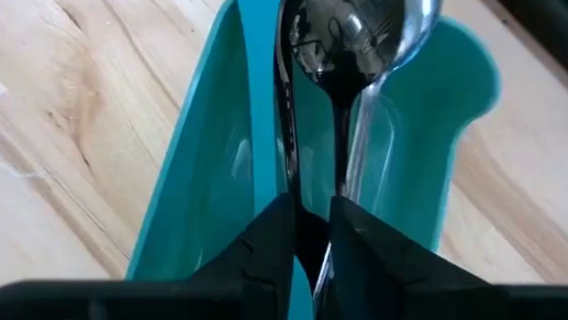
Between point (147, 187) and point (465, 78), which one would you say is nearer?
point (465, 78)

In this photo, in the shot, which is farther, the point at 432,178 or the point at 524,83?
the point at 524,83

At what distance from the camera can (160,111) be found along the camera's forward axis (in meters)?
0.172

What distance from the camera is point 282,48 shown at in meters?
0.120

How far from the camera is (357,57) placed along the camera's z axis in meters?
0.118

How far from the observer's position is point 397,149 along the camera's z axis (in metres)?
0.176

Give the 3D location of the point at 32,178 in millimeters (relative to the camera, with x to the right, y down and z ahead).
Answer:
(-115, 9, 161)

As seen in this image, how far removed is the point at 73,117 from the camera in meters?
0.167

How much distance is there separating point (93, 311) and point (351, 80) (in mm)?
104

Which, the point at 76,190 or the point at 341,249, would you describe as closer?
the point at 341,249

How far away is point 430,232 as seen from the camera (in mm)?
146

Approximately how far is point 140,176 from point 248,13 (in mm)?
95

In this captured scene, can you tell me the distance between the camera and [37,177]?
0.530 ft

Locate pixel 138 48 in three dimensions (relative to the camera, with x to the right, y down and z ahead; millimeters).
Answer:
(-72, -55, 174)

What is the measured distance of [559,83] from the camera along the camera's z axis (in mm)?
198

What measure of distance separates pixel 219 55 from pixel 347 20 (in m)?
0.045

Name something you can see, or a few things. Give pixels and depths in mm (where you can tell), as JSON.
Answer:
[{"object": "metal spoon", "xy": [363, 17], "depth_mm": 115}, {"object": "flat teal strip", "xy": [258, 59]}]

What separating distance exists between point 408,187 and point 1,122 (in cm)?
19.2
